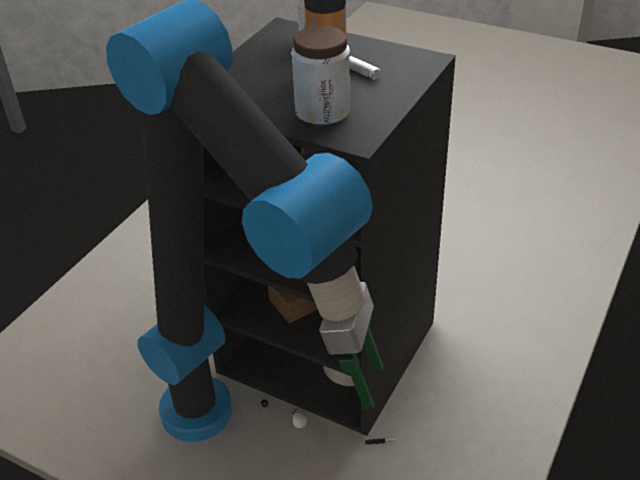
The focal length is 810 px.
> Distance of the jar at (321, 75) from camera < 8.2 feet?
yep
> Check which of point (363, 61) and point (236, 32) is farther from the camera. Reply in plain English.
Comparing point (236, 32) and point (363, 61), the more distant object is point (236, 32).
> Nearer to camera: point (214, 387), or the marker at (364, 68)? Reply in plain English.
Comparing how far point (214, 387) and the marker at (364, 68) are from the camera, the nearer is the marker at (364, 68).
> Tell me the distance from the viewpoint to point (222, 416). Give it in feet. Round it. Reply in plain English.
The camera sees point (222, 416) at a depth of 5 feet.
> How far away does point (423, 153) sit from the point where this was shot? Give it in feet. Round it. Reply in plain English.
The camera sees point (423, 153) at a depth of 4 feet.
